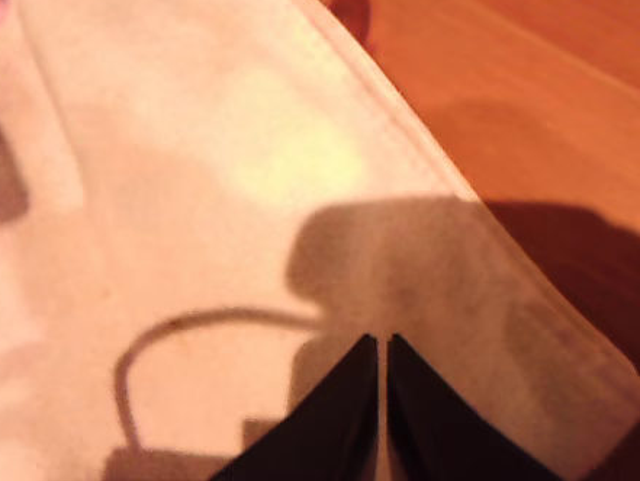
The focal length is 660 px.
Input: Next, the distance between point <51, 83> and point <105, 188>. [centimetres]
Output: Approximately 4.4 cm
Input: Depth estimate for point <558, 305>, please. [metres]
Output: Approximately 0.159 m
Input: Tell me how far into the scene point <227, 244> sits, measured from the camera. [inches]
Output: Approximately 7.5 in
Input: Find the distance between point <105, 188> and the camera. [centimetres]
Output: Approximately 20.8 cm
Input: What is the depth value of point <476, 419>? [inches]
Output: Approximately 3.7 in
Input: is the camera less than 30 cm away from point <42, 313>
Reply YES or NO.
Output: YES
